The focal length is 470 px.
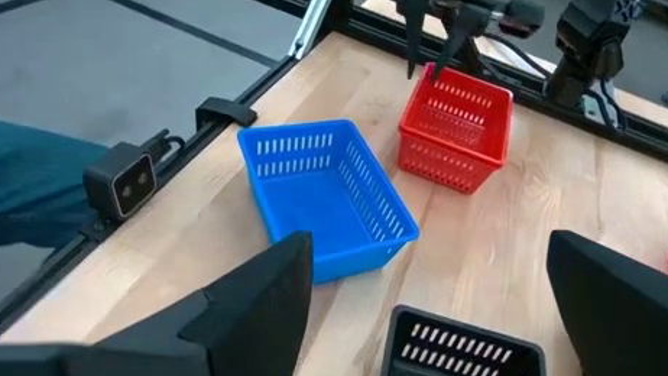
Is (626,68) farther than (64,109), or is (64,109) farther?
(626,68)

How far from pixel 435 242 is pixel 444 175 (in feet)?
0.262

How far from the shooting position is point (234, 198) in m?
0.439

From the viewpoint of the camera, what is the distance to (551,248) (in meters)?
0.101

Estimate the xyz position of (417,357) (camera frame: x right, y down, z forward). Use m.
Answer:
(0.062, 0.124, 0.343)

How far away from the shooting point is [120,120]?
61.49 inches

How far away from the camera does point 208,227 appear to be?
0.412m

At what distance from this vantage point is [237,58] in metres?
1.926

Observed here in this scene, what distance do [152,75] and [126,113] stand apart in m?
0.231

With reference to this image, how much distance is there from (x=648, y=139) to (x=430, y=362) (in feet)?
1.650

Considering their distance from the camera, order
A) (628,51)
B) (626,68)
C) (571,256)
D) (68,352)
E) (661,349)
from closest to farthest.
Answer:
(68,352), (661,349), (571,256), (626,68), (628,51)

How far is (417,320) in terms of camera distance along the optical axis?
32.4 centimetres

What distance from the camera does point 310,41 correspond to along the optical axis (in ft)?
2.076

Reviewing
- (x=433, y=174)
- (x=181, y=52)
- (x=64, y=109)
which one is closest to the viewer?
(x=433, y=174)

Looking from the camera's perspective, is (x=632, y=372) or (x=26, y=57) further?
(x=26, y=57)

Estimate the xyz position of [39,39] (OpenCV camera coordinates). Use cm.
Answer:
(-104.8, -53.5, 177.9)

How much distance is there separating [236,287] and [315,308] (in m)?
0.306

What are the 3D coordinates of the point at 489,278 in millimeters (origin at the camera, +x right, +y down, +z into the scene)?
(144, 83, 422)

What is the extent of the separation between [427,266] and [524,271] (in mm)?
99

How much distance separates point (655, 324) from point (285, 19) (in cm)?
233.2

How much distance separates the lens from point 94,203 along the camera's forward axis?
0.385m

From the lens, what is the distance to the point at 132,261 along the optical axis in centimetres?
37.9

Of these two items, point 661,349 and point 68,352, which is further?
point 661,349
